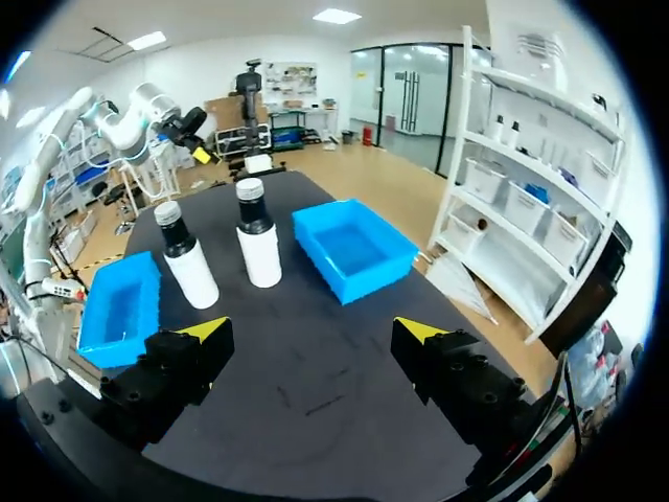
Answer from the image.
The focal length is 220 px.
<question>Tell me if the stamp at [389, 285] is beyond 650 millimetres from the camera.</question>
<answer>I can't tell, because I don't see any stamp.</answer>
